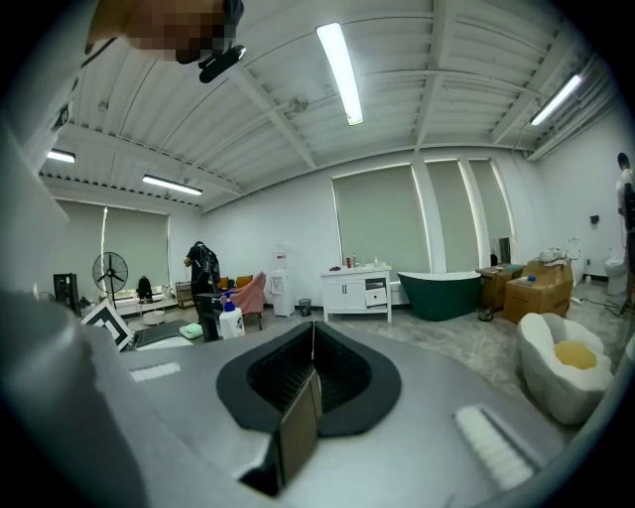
closest to lens, pixel (x=389, y=289) or pixel (x=201, y=276)	pixel (x=389, y=289)
pixel (x=251, y=263) depth (from camera)	3.33 m
viewer distance to pixel (x=246, y=150)	2.13 m
depth at pixel (x=322, y=264)	2.77 m
viewer distance to pixel (x=386, y=161)	2.45 m
